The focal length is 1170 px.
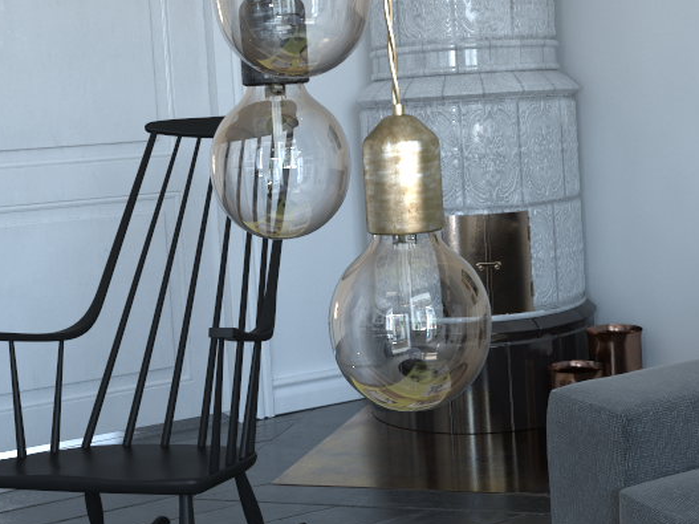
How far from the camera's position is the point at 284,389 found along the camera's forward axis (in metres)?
3.99

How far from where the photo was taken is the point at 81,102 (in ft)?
12.0

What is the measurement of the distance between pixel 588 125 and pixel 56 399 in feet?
6.70

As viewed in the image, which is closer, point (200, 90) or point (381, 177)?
point (381, 177)

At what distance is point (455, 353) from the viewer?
0.51 meters

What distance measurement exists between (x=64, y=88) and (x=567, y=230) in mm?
1628

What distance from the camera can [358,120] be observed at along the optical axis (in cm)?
403

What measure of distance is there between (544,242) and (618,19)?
73 cm

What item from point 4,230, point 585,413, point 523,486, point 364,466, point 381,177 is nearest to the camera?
point 381,177

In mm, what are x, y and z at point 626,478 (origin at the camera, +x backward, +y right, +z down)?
(-1926, 454, 353)

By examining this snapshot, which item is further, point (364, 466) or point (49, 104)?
point (49, 104)

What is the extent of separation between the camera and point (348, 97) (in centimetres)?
400

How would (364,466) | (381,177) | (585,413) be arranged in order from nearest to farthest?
(381,177), (585,413), (364,466)

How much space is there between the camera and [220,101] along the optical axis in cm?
378

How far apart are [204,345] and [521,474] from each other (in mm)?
1243

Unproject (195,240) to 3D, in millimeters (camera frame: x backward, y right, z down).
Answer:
(-3873, -504, -73)

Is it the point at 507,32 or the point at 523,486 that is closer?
the point at 523,486

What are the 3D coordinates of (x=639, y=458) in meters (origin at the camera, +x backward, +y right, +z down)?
(-1.93, 0.48, 0.32)

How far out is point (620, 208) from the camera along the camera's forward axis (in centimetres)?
367

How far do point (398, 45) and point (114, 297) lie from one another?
1.20 m

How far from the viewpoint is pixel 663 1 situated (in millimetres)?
3359

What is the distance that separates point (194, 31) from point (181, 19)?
2.3 inches

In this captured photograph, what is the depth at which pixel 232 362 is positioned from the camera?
392 centimetres
